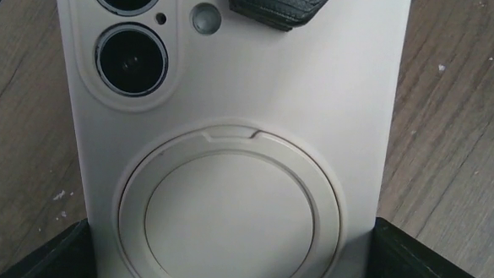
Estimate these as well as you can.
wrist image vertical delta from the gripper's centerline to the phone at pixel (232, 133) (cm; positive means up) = 4
